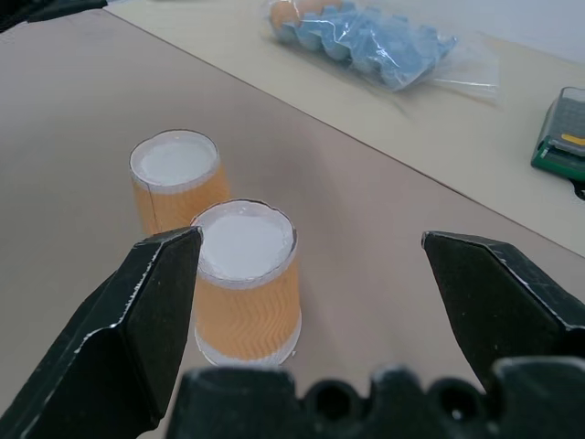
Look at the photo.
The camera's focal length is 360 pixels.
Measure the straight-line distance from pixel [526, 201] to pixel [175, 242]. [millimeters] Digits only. 340
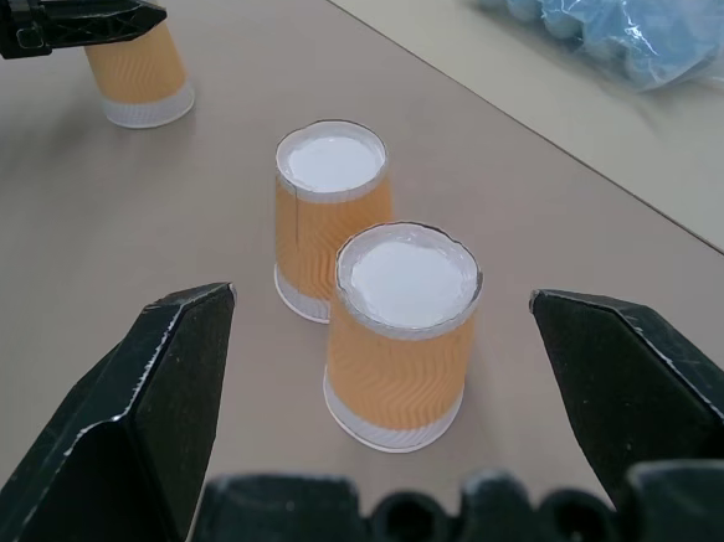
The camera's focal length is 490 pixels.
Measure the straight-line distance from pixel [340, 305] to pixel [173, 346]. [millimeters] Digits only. 111
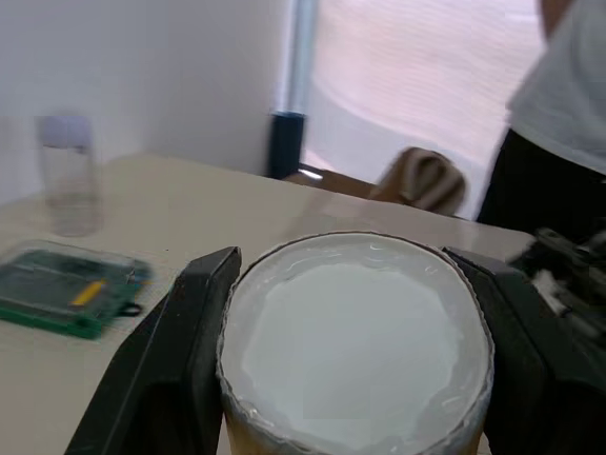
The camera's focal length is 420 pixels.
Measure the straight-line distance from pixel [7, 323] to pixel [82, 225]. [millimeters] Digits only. 182
